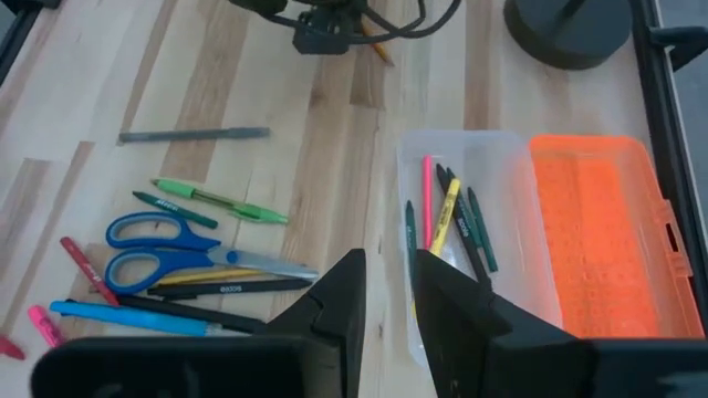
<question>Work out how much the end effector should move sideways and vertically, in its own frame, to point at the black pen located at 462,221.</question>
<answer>You'd move 3.8 inches to the right and 3.4 inches down.</answer>
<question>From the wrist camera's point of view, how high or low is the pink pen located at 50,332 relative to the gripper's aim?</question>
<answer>Around 6.0 inches down, I think.</answer>
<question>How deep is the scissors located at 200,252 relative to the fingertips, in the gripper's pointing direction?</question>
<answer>About 7.7 inches along the axis.</answer>
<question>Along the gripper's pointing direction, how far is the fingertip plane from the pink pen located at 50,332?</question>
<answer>I'd say 5.7 inches.</answer>
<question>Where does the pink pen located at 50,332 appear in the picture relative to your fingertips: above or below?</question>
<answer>In the picture, the pink pen located at 50,332 is below the fingertips.</answer>
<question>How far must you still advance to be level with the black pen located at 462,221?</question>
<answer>About 9.1 inches, forward only.</answer>
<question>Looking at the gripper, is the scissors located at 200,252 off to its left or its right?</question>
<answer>From what I can see, left.</answer>
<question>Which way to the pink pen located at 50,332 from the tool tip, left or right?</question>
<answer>The answer is left.</answer>
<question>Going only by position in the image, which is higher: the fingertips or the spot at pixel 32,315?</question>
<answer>In the image, the fingertips appear higher than the spot at pixel 32,315.</answer>
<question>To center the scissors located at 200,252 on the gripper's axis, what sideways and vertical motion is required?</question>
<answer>The sideways and vertical offset from the gripper's axis to the scissors located at 200,252 is 6.0 inches to the left and 4.1 inches down.</answer>
